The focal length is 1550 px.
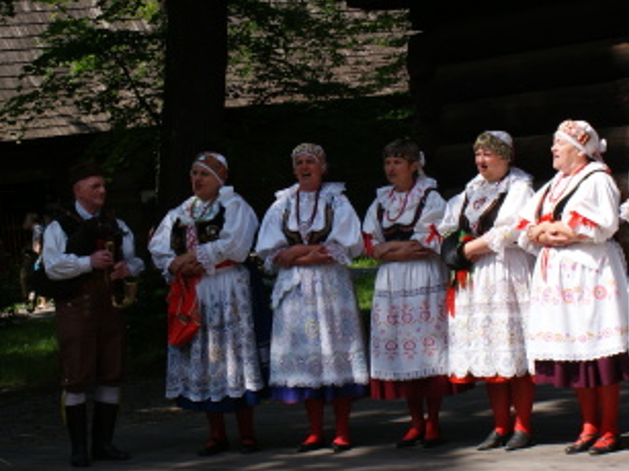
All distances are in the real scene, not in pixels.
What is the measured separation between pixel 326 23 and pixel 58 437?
646cm

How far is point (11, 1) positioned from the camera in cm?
1344

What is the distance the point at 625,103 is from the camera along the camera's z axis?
1057 cm

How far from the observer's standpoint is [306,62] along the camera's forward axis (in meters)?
15.8

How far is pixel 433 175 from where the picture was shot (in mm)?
11906

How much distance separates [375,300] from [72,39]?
7.98 meters

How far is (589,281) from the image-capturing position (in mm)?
7469

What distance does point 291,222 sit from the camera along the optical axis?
28.0ft

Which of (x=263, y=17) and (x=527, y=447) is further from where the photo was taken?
(x=263, y=17)

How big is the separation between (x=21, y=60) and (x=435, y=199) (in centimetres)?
2002

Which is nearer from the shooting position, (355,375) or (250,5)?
(355,375)

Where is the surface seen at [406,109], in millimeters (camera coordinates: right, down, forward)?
(925, -1262, 15627)

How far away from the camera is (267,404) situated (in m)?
11.4

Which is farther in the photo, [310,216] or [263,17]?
[263,17]

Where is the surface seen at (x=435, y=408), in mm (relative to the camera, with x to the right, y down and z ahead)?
(644, 922, 8242)

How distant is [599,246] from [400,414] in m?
2.70

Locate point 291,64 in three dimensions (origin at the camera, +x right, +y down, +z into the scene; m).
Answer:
(-0.22, -1.71, 15.59)

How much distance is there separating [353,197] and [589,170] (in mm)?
8653

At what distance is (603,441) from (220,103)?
22.2ft

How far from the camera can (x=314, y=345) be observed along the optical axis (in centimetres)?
839

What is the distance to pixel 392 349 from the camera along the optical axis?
825cm
